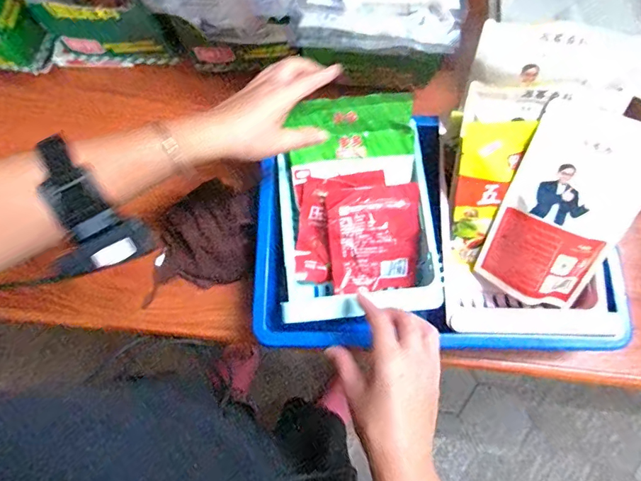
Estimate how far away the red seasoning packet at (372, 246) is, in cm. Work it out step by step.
Edge pixels: (372, 185), (372, 292)
Real size: about 11.6 cm
Size in the image = 292 - 185 = 107 px
Focal length: about 450 px
Depth = focal length * real size / size in the image = 450 * 11.6 / 107 = 48.8 cm
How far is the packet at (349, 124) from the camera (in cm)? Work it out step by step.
Edge pixels: (284, 125), (412, 104)
Real size: about 13.6 cm
Size in the image = sqrt((412 - 284)^2 + (125 - 104)^2) = 130 px
Depth = focal length * real size / size in the image = 450 * 13.6 / 130 = 47.1 cm
